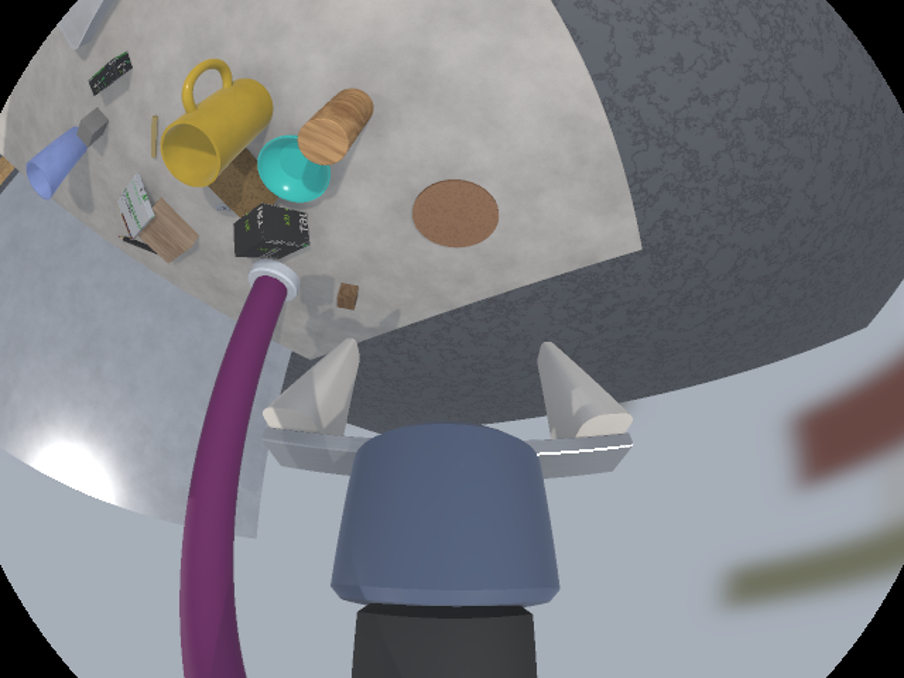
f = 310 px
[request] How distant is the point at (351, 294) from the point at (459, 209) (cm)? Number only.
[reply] 22
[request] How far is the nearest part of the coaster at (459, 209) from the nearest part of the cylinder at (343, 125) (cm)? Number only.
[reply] 10
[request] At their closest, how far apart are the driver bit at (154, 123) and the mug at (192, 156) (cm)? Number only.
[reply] 10
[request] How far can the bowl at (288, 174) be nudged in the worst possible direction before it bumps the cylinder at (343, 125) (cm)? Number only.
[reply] 2
